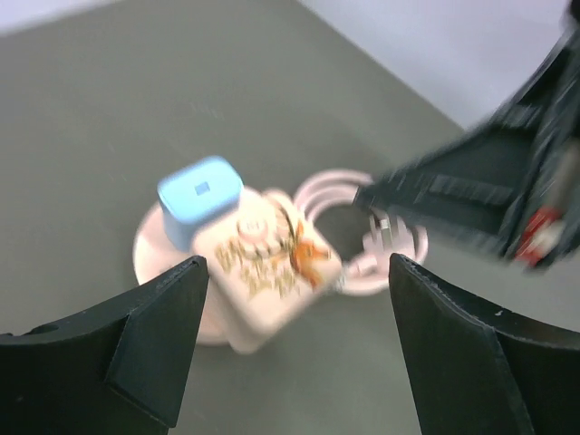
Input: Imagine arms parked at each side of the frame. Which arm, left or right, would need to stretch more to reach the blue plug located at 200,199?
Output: right
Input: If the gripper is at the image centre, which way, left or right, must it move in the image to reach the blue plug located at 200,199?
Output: left
